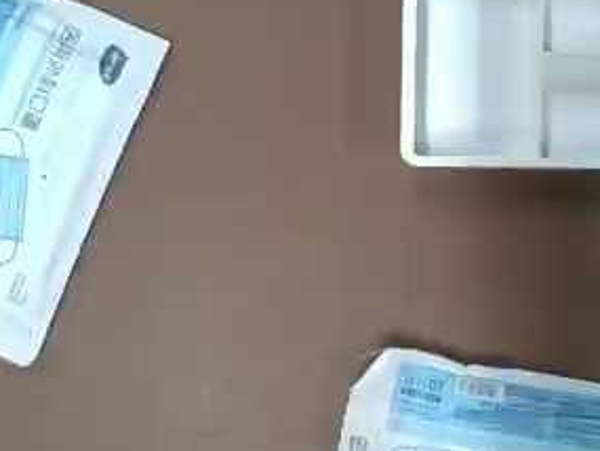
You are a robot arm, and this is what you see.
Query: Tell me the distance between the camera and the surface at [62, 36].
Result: The surface at [62, 36] sits about 56.6 centimeters away.
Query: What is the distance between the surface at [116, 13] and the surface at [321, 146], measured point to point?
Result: Best guess: 16.4 centimeters.
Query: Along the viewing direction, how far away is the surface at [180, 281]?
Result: It's roughly 57.4 centimeters from the lens.
